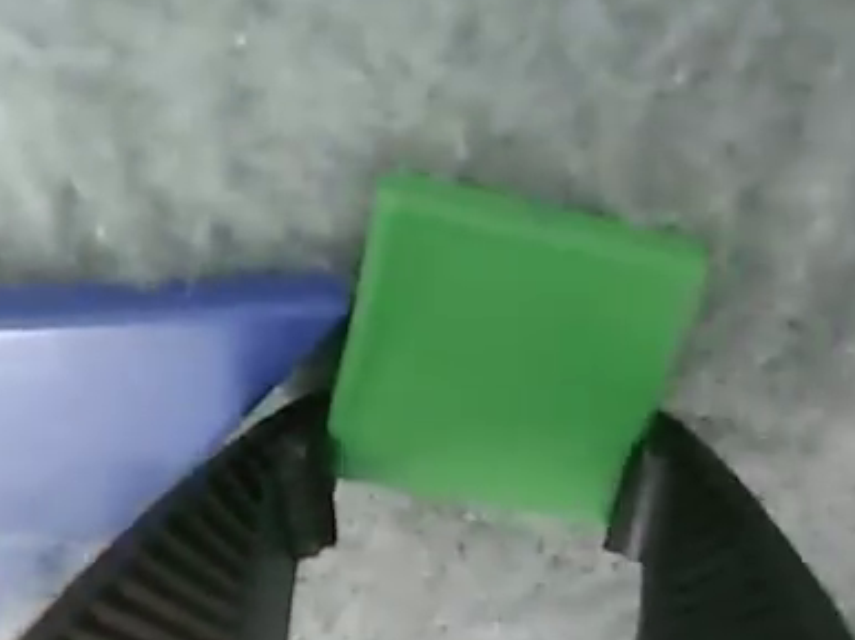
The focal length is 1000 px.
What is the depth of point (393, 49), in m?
0.103
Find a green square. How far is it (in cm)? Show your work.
Position in the image: (519, 328)
Edges: (352, 320), (663, 389)
Apparent size = √((663 − 352)² + (389 − 320)²) = 319 px
True size ≈ 3.4 cm
Distance = focal length × true size ÷ apparent size = 1000 × 3.4 ÷ 319 = 10.7 cm
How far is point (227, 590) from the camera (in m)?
0.094
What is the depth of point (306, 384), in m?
0.117
